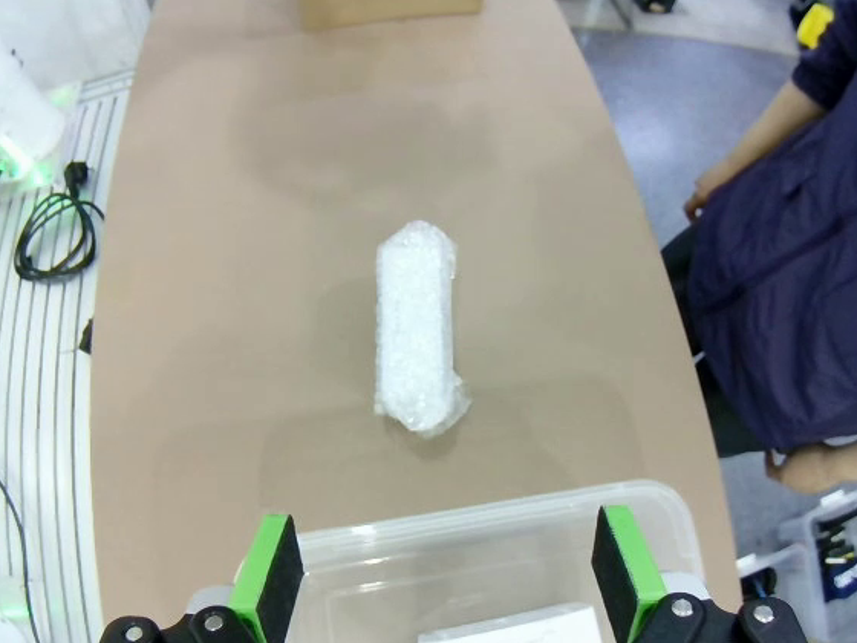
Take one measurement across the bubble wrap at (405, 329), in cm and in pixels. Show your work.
Physical span ≈ 5.8 cm
Opposite edges: (377, 329), (452, 329)
Span in the image = 452 - 377 = 75 px
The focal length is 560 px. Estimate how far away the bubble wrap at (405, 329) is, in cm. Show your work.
Distance = focal length · physical span / span in the image = 560 · 5.8 / 75 = 43.3 cm
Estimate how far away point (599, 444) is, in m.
0.488
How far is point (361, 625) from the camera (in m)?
0.434
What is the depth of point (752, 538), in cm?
131.8
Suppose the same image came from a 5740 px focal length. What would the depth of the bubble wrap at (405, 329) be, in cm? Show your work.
Distance = focal length · physical span / span in the image = 5740 · 5.8 / 75 = 443.9 cm
